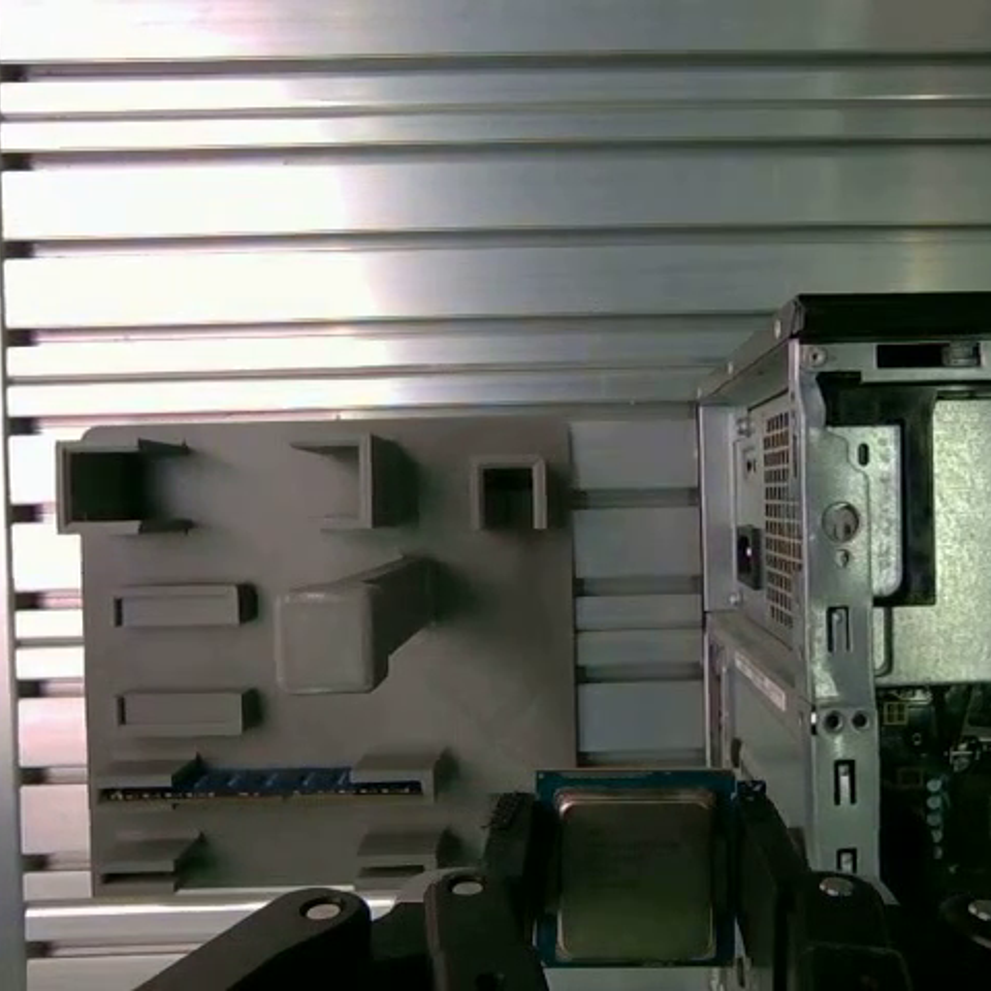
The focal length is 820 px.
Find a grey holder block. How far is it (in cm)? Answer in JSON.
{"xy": [343, 630], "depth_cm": 22.5}
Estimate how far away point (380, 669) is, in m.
0.233
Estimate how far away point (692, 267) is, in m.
0.373
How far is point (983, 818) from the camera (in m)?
0.357
